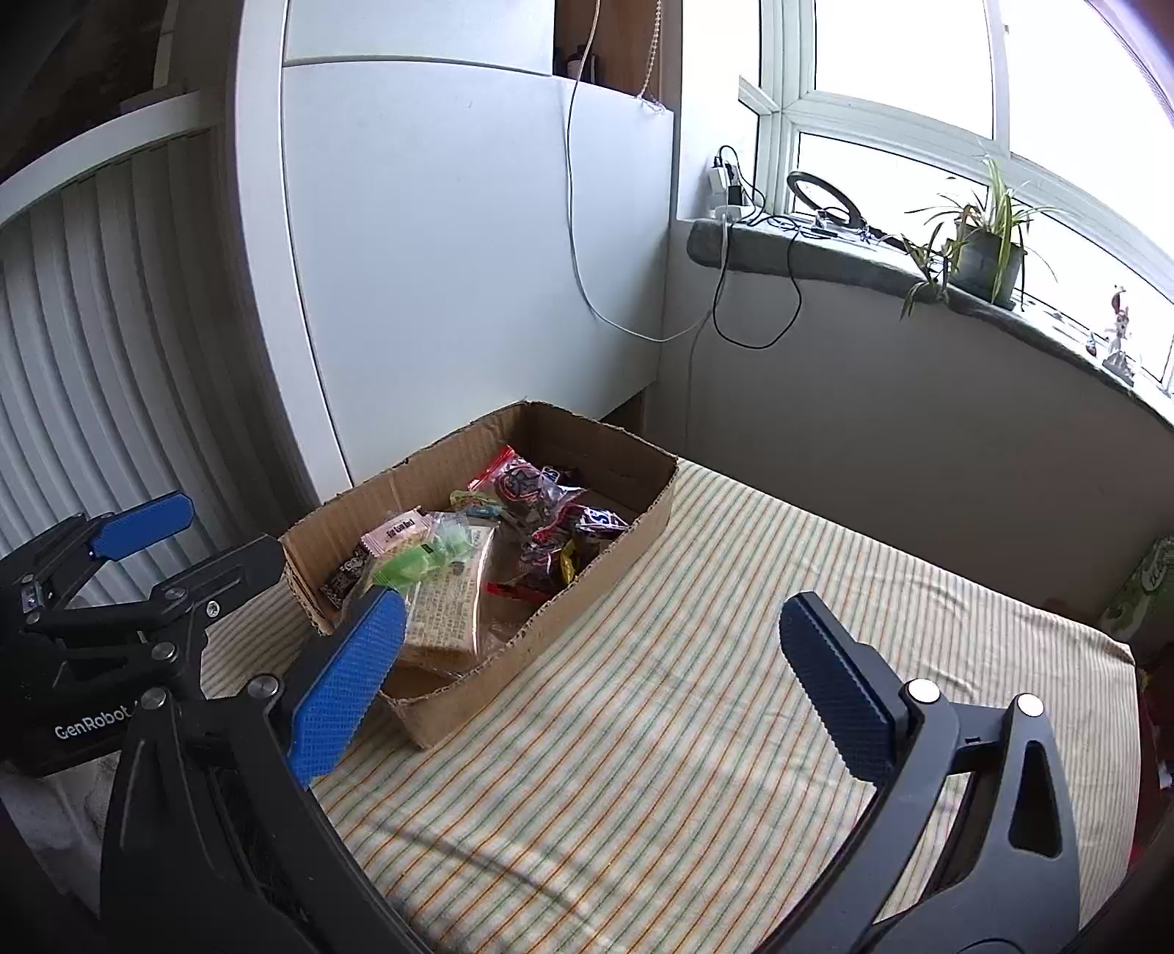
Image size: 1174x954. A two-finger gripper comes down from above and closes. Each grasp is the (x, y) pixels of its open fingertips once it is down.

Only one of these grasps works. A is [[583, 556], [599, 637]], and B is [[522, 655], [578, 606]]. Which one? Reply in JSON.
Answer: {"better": "A", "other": "too_narrow"}

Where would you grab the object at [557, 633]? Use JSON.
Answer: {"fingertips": [[525, 607], [580, 654]]}

